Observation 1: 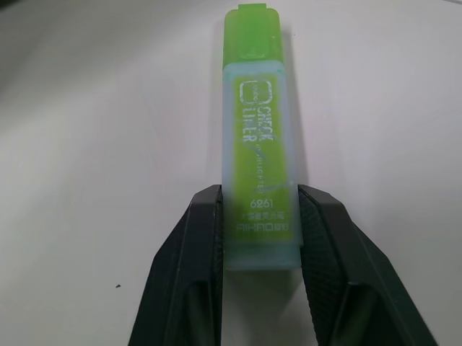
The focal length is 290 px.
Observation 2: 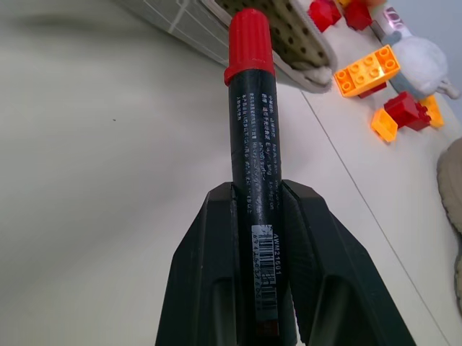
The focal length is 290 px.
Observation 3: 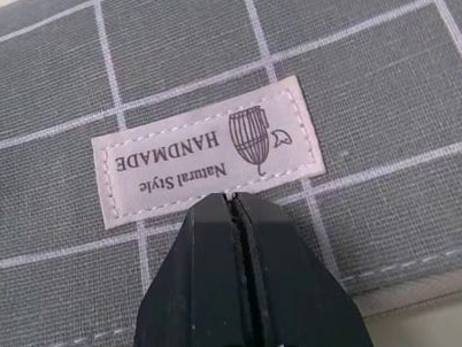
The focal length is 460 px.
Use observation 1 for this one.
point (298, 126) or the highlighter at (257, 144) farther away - Point (298, 126)
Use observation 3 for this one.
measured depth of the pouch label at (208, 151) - 108 mm
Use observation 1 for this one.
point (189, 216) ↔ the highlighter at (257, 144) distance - 34 mm
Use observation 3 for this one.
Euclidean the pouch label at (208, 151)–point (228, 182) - 9 mm
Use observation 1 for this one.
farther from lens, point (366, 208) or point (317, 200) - Point (366, 208)
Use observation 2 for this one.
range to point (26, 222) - 129 mm
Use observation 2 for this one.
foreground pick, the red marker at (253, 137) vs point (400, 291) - The red marker at (253, 137)
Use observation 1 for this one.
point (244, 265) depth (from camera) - 81 mm
